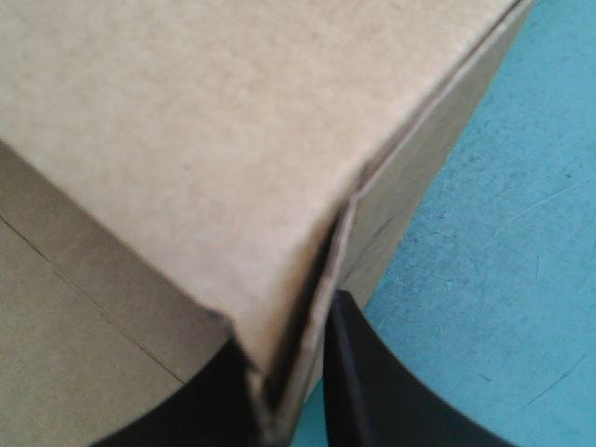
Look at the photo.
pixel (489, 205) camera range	0.260 meters
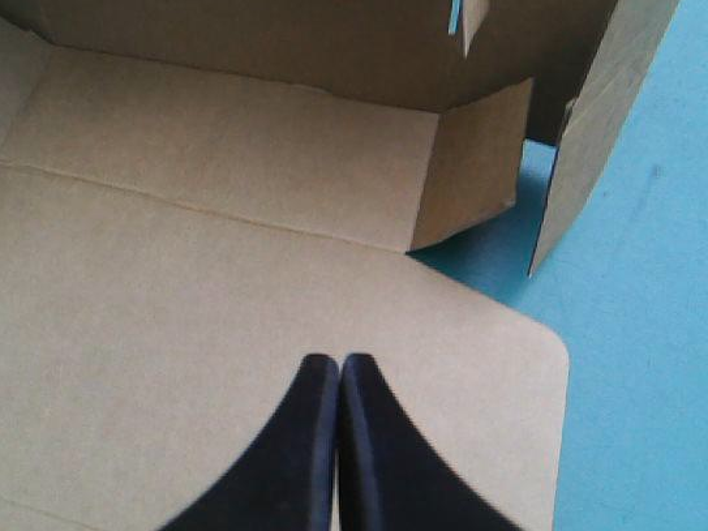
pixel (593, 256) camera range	0.388 meters
